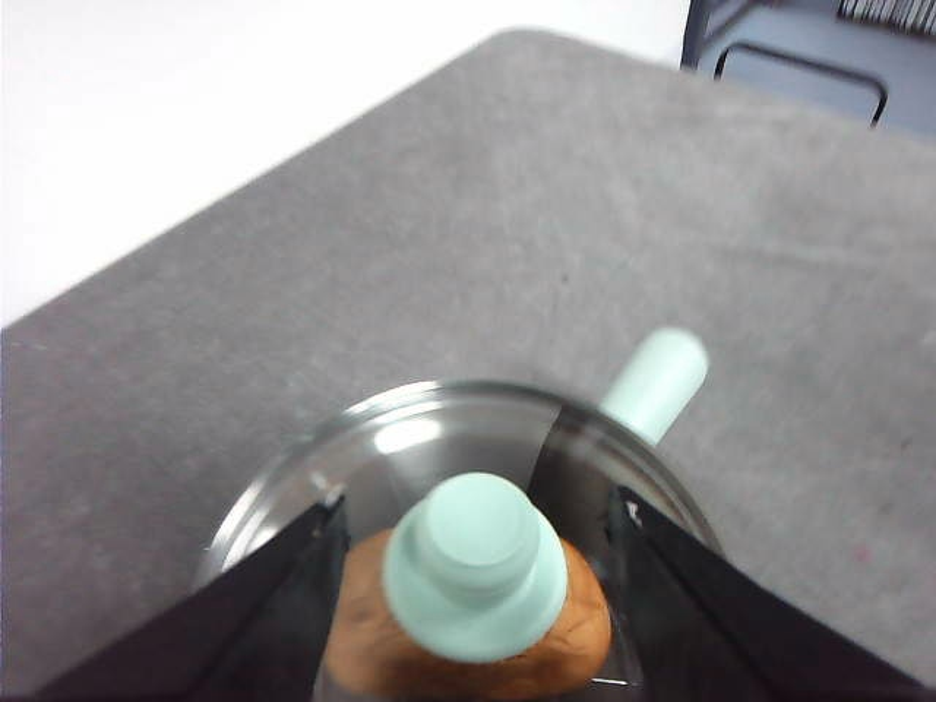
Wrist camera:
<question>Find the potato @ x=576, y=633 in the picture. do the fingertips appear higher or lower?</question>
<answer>The fingertips are higher in the picture.</answer>
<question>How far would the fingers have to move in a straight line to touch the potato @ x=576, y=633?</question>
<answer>My estimate: 0.090 m.</answer>
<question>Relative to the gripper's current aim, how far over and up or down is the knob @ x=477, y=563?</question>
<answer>0.001 m to the left and 0.035 m down, then it's aligned.</answer>
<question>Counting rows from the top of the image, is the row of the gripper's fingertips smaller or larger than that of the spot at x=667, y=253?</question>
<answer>The row number is larger for the gripper's fingertips.</answer>
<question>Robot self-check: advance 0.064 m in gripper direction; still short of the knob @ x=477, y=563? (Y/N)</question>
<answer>N</answer>
